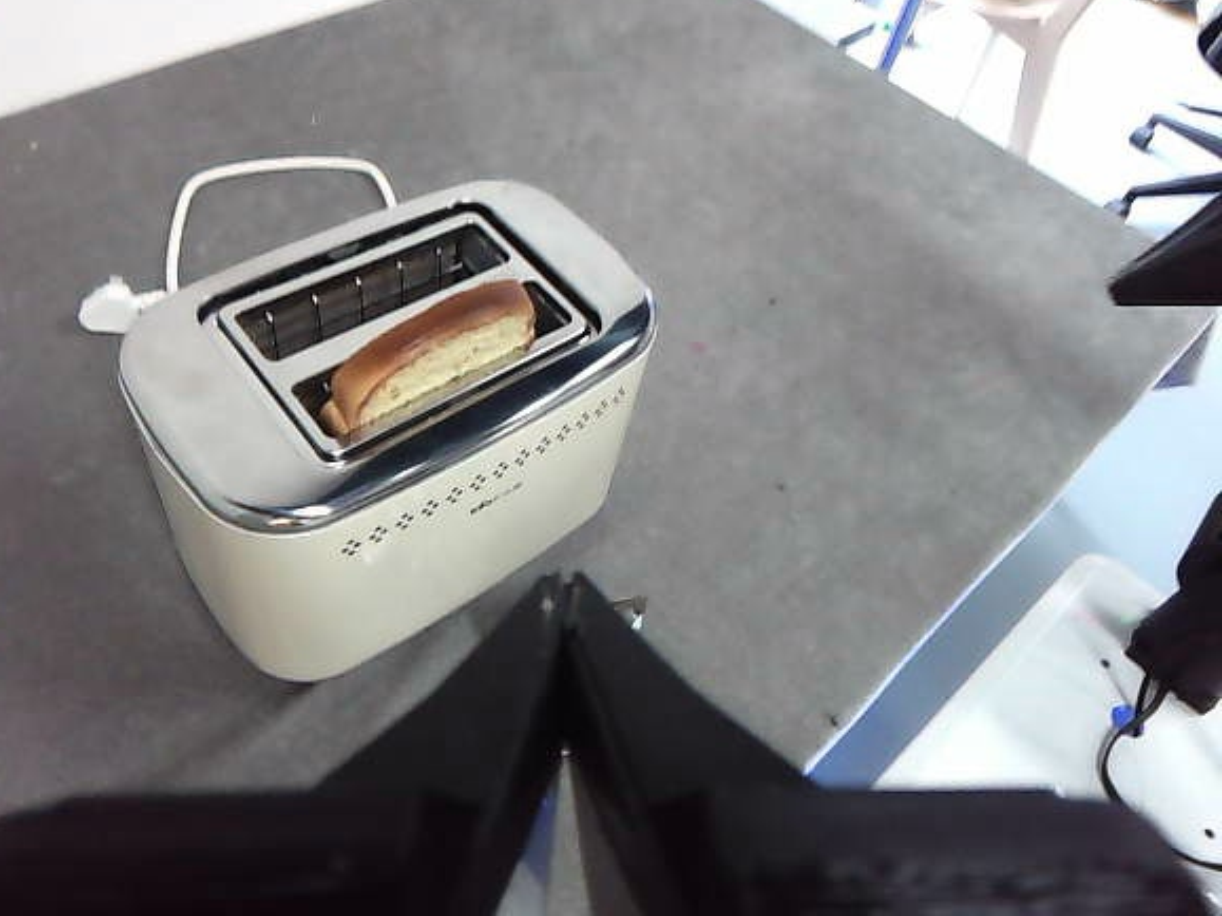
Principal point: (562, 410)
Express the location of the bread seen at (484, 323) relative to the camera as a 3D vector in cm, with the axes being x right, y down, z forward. (-3.4, -3.8, 41.7)
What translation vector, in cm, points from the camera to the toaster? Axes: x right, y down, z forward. (-10.0, 5.7, 40.3)
